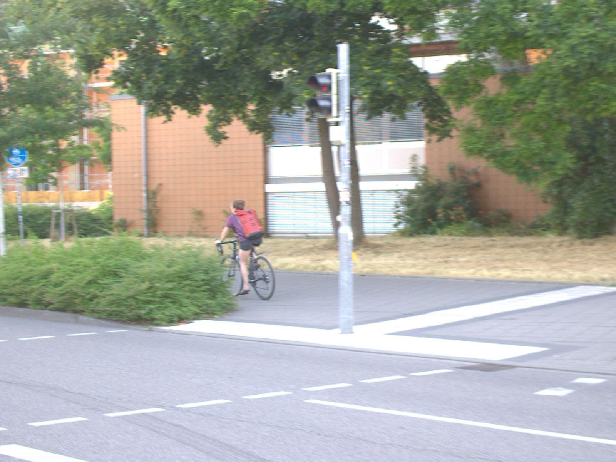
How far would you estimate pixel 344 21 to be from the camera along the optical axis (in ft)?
81.9

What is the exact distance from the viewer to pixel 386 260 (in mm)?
25683

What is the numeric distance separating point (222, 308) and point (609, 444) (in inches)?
403

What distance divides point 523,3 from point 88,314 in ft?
28.3

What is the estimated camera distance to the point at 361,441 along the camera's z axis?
29.6 feet

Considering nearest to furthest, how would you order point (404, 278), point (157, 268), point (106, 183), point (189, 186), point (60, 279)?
point (157, 268)
point (60, 279)
point (404, 278)
point (189, 186)
point (106, 183)

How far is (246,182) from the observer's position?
43282 millimetres

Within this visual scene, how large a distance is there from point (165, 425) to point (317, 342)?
6.00 m

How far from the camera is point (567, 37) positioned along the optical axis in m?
21.1

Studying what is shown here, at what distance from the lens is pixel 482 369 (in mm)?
13081

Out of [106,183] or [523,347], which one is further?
[106,183]

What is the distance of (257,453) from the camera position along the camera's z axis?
8606 mm

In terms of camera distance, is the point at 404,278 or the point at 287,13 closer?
the point at 404,278

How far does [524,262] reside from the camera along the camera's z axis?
23821mm

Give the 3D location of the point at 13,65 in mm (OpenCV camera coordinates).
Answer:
(-4900, -2737, 21904)

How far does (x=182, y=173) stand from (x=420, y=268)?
2200cm

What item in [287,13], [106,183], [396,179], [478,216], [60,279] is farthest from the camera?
[106,183]

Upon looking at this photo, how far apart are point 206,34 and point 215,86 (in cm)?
484

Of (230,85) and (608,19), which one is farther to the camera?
(230,85)

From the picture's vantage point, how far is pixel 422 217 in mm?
37938

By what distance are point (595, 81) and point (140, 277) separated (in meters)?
8.20

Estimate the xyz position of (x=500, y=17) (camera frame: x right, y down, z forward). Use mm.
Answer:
(3138, -3449, 21466)

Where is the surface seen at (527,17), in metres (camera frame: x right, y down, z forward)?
(3.56, -3.45, 21.42)
